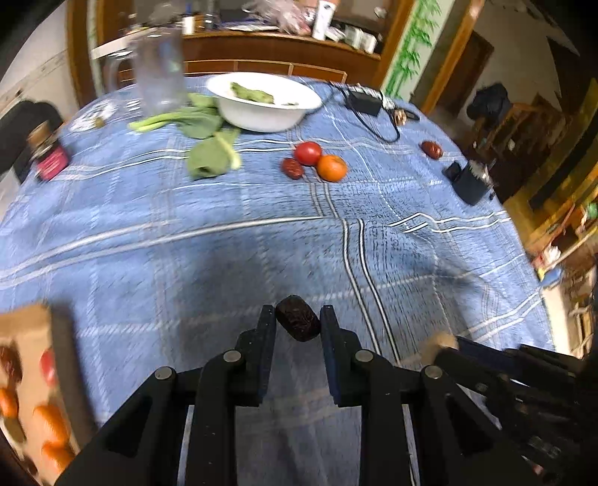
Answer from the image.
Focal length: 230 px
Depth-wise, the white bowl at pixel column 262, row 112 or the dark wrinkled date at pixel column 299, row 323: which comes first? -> The dark wrinkled date.
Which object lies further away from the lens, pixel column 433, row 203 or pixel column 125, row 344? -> Pixel column 433, row 203.
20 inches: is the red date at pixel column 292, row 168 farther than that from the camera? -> Nope.
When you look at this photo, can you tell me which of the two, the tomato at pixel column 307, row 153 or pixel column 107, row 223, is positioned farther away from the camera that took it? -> The tomato at pixel column 307, row 153.
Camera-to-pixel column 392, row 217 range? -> 9.3 inches.
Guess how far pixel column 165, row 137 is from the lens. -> 9.5 inches.
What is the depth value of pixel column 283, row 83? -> 11.2 inches.
